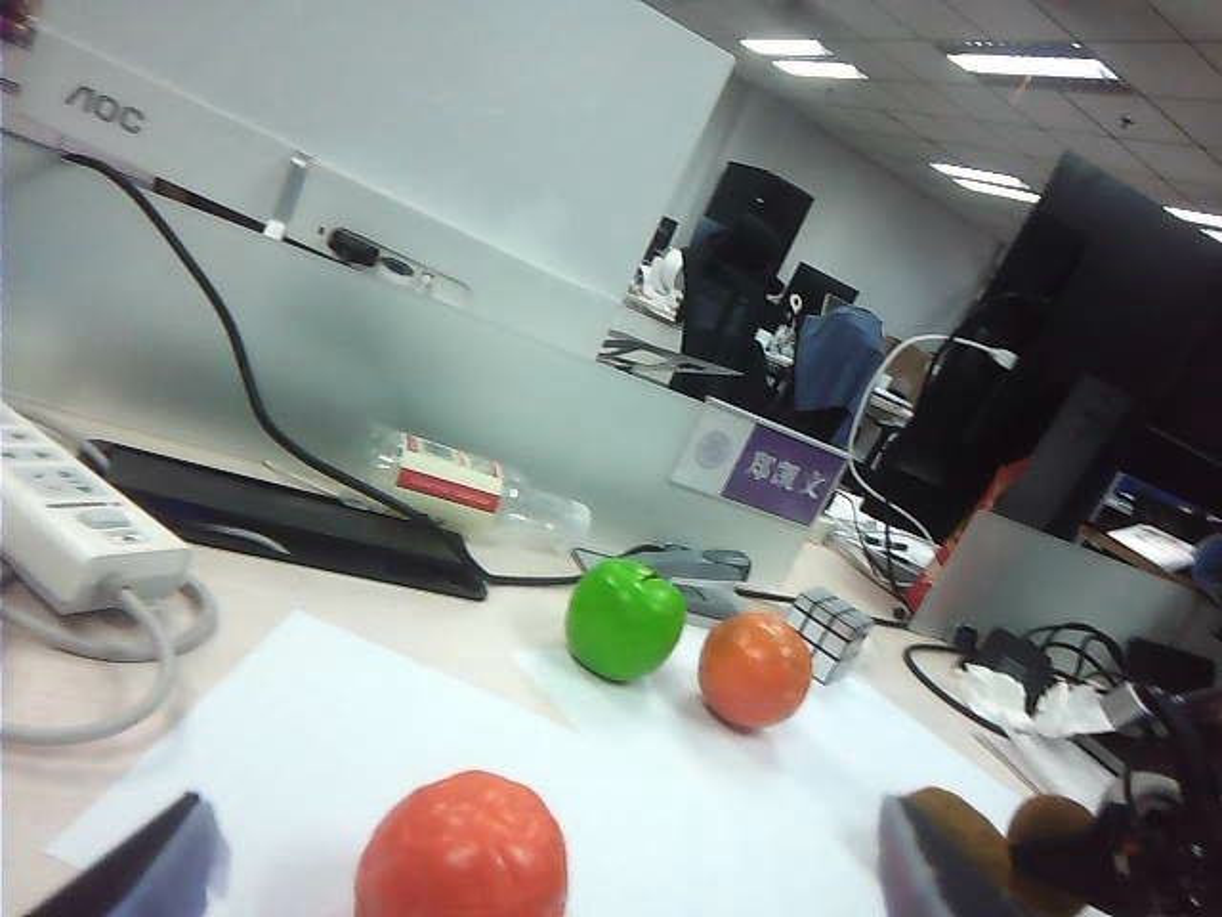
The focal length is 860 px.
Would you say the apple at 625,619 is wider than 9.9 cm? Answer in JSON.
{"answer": false}
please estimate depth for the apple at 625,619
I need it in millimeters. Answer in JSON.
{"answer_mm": 560}
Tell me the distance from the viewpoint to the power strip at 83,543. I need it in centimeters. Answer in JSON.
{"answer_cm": 39.9}
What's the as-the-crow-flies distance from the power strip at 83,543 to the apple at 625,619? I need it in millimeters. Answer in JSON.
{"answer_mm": 303}
